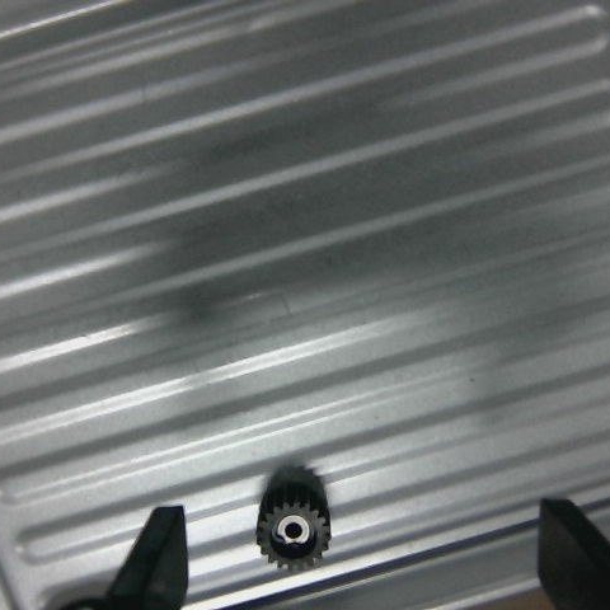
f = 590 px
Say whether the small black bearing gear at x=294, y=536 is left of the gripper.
Yes
